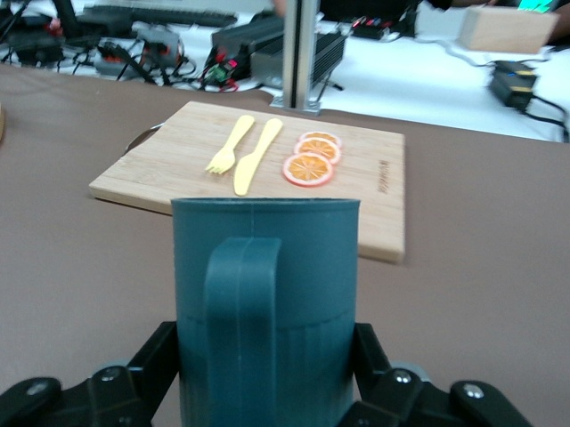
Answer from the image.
Input: how much farther is point (524,152) compared to point (50,197)
Measure in centimeters. Tell me briefly.
Output: 12.6 centimetres, approximately.
Input: Pick the farther one: point (330,245) or point (378,216). Answer in a sentence.
Output: That would be point (378,216).
Input: Is the camera more than 30 centimetres away from point (1,183)? True or false?
Output: True
Input: How far is point (416,247) to point (50,197)? Measure in centimeters. Tell me briefly.
Output: Estimated: 38.7 centimetres.
Input: what is distance of point (416,247) to the camera
Measure in centimeters. Answer in a sentence.
Output: I'd say 33.8 centimetres.
